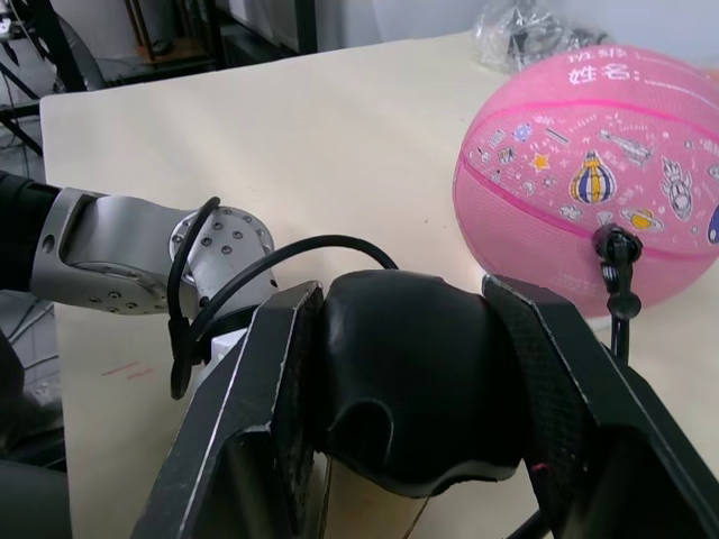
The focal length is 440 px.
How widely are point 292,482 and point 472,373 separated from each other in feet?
0.11

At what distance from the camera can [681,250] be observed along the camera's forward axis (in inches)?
9.12

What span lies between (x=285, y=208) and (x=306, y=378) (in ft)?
1.19

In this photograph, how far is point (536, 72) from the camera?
10.33 inches

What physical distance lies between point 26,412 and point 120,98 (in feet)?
2.33

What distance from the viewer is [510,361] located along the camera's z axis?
79 mm

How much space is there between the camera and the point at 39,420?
3.066ft

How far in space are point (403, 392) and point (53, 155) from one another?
0.59 metres

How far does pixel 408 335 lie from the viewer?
7.7 centimetres

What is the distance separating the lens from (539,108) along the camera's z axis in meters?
0.24

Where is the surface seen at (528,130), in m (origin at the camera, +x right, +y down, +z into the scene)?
(0.092, -0.074, 0.242)

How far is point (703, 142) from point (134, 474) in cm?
34.7

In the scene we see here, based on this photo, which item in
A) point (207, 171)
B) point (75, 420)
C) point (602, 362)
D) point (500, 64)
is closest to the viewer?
point (602, 362)

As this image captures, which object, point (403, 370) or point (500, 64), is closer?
point (403, 370)

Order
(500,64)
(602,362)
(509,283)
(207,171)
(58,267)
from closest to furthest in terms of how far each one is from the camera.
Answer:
(602,362), (509,283), (58,267), (207,171), (500,64)

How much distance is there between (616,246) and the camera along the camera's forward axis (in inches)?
8.28

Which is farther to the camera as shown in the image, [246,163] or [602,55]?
[246,163]

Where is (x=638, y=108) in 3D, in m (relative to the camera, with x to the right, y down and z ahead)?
(0.140, -0.079, 0.220)

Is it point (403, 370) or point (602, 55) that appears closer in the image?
point (403, 370)

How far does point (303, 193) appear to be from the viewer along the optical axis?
1.452 ft

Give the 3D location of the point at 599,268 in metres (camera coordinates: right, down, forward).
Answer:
(0.131, 0.002, 0.241)

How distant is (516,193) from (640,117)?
0.226 feet

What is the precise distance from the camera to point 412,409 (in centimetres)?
7.0
